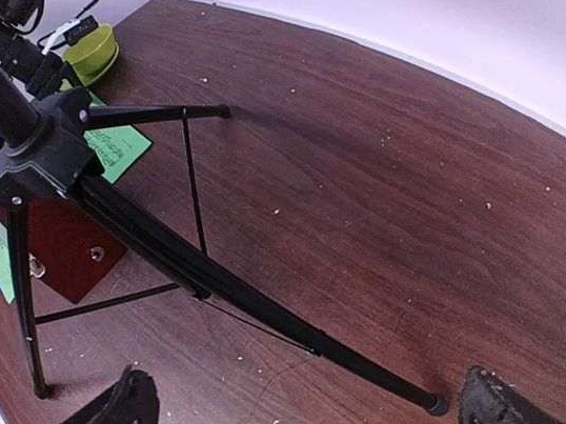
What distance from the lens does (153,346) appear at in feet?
1.053

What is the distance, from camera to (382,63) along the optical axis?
45.2 centimetres

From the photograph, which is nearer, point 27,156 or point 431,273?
point 27,156

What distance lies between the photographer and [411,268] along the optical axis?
0.317 meters

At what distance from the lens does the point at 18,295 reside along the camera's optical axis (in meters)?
0.185

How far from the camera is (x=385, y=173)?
36.9cm

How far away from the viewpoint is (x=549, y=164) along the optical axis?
33.9cm

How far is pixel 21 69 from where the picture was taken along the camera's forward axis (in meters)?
0.382

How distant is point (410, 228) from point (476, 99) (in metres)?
0.214

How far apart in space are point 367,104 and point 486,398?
0.394m

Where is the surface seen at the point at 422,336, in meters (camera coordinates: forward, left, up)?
(0.287, -0.122, -0.111)

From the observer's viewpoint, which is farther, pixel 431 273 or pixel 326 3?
pixel 326 3

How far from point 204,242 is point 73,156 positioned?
0.249 m

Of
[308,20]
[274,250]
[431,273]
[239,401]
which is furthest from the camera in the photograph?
[308,20]

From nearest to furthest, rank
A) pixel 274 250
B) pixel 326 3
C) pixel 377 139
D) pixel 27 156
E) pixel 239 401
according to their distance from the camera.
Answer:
pixel 27 156 → pixel 239 401 → pixel 274 250 → pixel 377 139 → pixel 326 3

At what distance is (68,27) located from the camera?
1.345 feet

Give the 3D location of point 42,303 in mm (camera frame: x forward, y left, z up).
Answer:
(362, 296, -113)

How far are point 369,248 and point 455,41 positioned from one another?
0.996 ft

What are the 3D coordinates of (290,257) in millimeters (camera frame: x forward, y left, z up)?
(343, -8, -44)

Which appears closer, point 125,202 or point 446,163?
point 125,202

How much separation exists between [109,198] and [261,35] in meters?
0.480

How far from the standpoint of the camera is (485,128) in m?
0.376

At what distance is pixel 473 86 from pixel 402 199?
0.712ft
